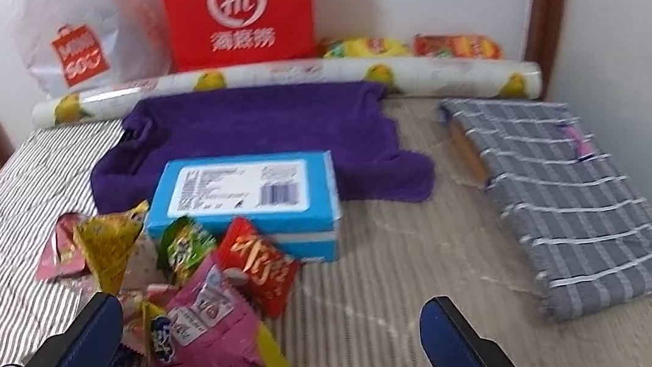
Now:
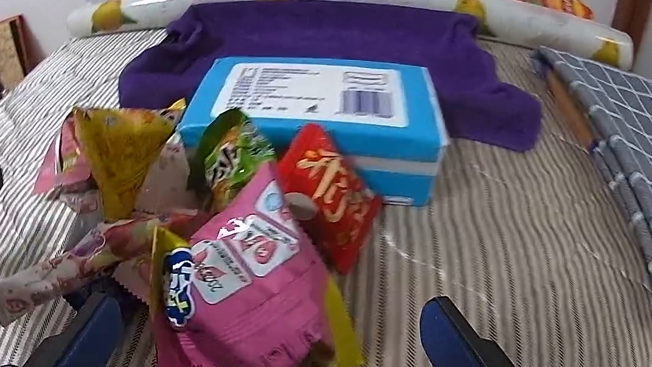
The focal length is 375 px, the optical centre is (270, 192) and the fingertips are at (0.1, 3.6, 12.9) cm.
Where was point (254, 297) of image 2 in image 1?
[210, 340]
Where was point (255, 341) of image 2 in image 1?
[213, 366]
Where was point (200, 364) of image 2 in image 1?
out of view
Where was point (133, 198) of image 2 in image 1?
[120, 280]
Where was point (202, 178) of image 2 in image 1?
[167, 262]
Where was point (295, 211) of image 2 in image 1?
[232, 281]
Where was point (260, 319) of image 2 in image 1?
[214, 352]
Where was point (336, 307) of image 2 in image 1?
[266, 341]
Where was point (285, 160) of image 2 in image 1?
[222, 247]
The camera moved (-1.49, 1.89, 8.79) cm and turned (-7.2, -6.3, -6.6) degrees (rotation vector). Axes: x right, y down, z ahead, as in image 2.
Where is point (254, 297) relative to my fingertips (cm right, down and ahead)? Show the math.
In image 1: (210, 340)
Lens distortion: too large to triangulate
Estimated depth ≈ 12.6 cm
Right of the camera = (x - centre x) × depth / focal length = (254 - 270) × 12.6 / 375 = -0.5 cm
Down from the camera = (y - centre y) × depth / focal length = (297 - 192) × 12.6 / 375 = 3.5 cm
Offset = (right, down, depth) - fingertips = (-0.5, 3.5, 12.6) - (0.1, 3.6, 12.9) = (-0.6, -0.1, -0.3) cm
Would the fingertips close on that exact spot? yes
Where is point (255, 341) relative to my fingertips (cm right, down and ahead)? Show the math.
In image 1: (213, 366)
Lens distortion: too large to triangulate
Estimated depth ≈ 12.4 cm
Right of the camera ≈ -0.5 cm
Down from the camera ≈ 5.2 cm
Offset = (right, down, depth) - fingertips = (-0.5, 5.2, 12.4) - (0.1, 3.6, 12.9) = (-0.6, 1.6, -0.5) cm
Would the fingertips close on that exact spot? maybe
